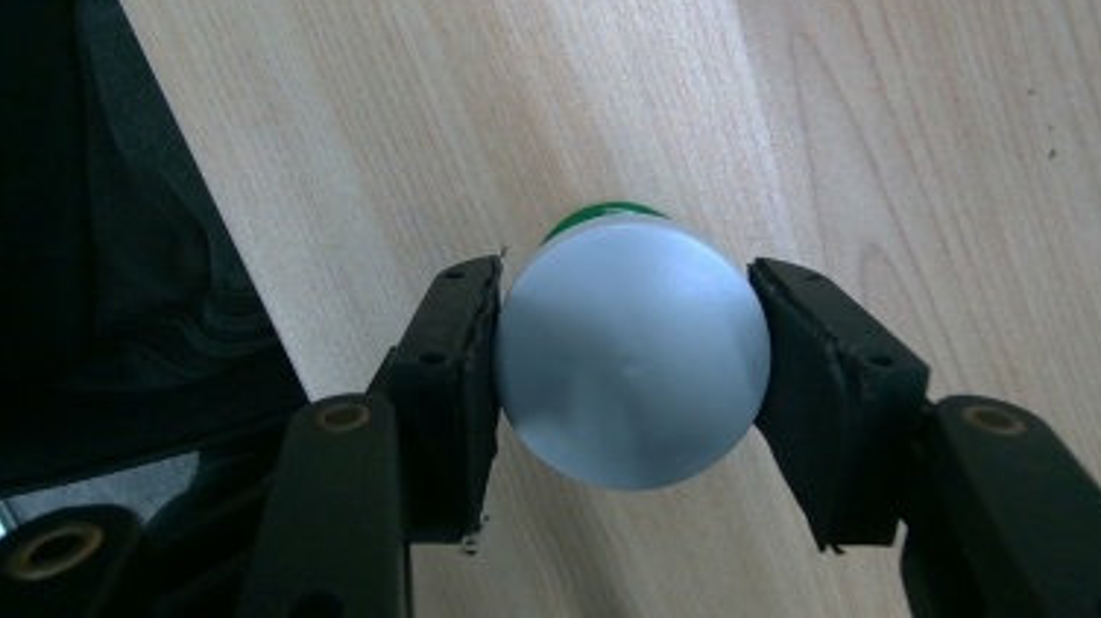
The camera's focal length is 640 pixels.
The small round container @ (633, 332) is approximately 0.037 metres in width.
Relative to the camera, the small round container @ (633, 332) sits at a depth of 0.084 metres.
